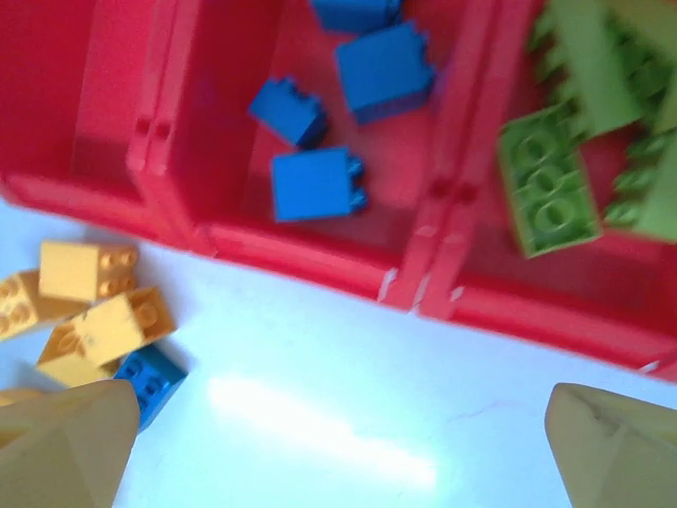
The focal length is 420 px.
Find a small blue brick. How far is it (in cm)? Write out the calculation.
Location: (313, 182)
Opposite edges: (273, 189), (355, 180)
Span in pixels = √((355 − 273)² + (189 − 180)²) = 82 px
True span ≈ 4.1 cm
Depth = focal length × true span ÷ span in pixels = 420 × 4.1 ÷ 82 = 21.0 cm
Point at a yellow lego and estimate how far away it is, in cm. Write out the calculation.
Location: (86, 272)
Opposite edges: (86, 301), (89, 245)
Span in pixels = √((89 − 86)² + (301 − 245)²) = 56 px
True span ≈ 3.2 cm
Depth = focal length × true span ÷ span in pixels = 420 × 3.2 ÷ 56 = 24.0 cm
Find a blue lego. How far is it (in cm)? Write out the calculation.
Location: (386, 73)
Opposite edges: (343, 85), (426, 61)
Span in pixels = √((426 − 343)² + (85 − 61)²) = 86 px
True span ≈ 4.1 cm
Depth = focal length × true span ÷ span in pixels = 420 × 4.1 ÷ 86 = 20.0 cm
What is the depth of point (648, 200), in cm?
17.8
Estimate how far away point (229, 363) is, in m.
0.26
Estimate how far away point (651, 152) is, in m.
0.18
